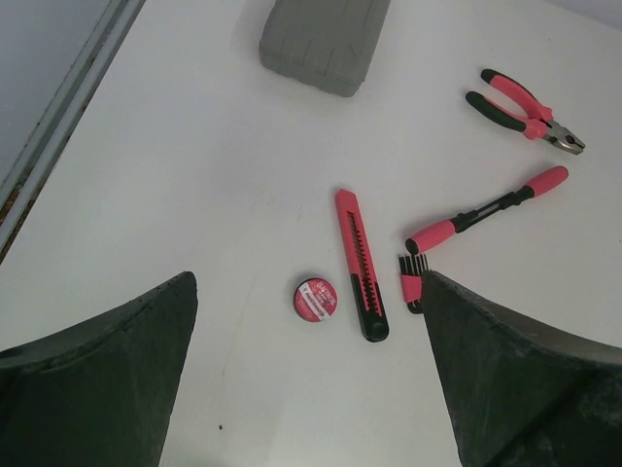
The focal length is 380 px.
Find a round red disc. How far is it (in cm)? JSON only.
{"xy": [316, 296], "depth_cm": 36.9}
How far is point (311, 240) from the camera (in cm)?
39.3
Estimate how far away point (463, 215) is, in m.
0.42
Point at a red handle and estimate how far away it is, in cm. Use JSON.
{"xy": [556, 175], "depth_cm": 44.2}
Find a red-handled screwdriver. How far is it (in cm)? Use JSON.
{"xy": [432, 235], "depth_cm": 39.6}
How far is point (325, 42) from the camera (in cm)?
40.5
